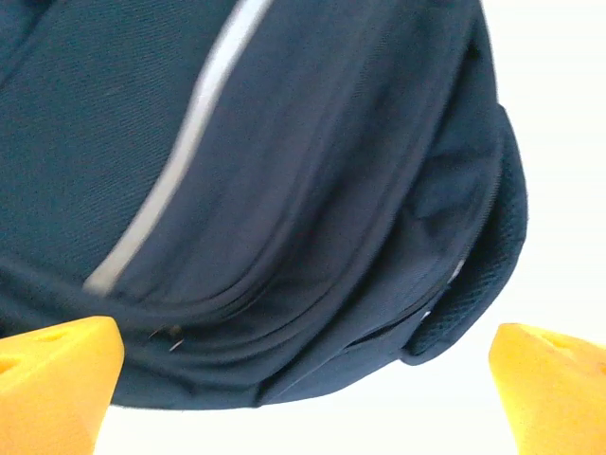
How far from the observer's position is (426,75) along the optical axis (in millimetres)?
158

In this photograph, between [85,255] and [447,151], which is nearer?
[85,255]

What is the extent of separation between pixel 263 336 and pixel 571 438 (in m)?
0.100

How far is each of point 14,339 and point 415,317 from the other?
14.9cm

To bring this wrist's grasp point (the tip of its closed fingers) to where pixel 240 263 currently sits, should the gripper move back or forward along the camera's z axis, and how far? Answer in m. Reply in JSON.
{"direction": "forward", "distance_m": 0.043}

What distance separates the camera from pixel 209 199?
139 mm

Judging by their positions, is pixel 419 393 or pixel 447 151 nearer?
pixel 447 151

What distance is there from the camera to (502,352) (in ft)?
0.296

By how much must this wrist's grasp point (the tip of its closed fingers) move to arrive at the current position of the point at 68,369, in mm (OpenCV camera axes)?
(-50, 0, -19)

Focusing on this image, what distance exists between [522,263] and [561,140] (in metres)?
0.096

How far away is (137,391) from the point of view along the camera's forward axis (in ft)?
0.478

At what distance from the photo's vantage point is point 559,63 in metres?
0.272

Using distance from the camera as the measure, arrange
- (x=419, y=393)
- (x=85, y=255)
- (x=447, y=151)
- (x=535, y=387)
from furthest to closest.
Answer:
1. (x=419, y=393)
2. (x=447, y=151)
3. (x=85, y=255)
4. (x=535, y=387)

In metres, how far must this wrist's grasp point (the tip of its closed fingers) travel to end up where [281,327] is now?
0.051

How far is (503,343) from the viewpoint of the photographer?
90mm

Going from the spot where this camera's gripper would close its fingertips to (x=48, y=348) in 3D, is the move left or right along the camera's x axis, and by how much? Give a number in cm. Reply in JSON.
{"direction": "left", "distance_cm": 5.3}

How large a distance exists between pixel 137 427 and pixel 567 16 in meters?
0.415

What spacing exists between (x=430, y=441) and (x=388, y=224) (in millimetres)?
159

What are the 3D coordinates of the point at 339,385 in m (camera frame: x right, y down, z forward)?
(0.019, 0.079, 0.184)

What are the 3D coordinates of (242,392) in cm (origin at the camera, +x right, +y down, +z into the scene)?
(-2.5, 7.2, 15.8)

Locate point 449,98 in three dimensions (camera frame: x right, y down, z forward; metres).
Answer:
(0.071, -0.062, 0.176)

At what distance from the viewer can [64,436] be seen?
0.249ft

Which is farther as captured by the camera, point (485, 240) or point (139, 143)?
point (485, 240)

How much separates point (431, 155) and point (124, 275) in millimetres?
142

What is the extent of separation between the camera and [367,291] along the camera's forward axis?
15.8 centimetres

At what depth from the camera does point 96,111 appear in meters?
0.140

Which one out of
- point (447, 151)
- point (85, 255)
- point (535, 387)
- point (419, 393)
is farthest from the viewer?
point (419, 393)
